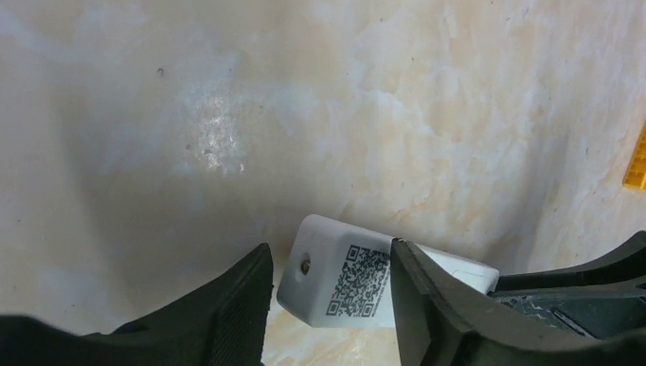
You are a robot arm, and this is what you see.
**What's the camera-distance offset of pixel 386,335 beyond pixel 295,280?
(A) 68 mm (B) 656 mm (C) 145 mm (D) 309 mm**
A

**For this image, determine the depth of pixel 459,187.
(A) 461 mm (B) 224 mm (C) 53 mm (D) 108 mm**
B

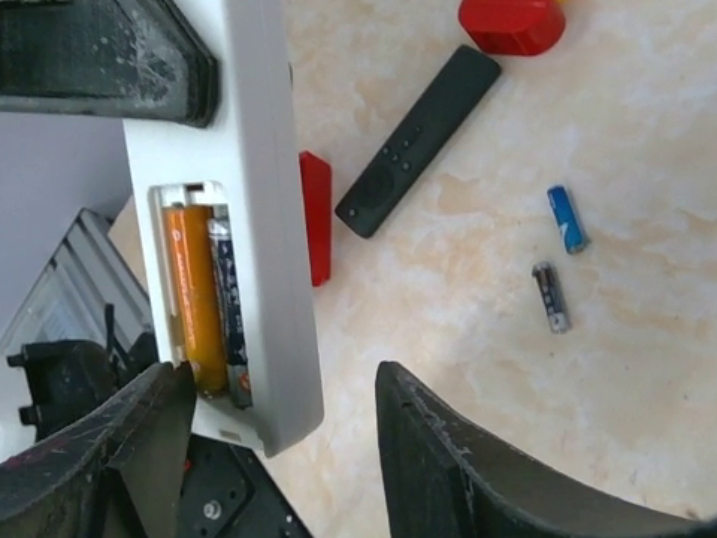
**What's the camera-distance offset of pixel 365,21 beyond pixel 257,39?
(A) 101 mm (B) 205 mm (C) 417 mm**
C

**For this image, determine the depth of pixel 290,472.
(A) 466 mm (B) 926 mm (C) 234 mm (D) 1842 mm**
A

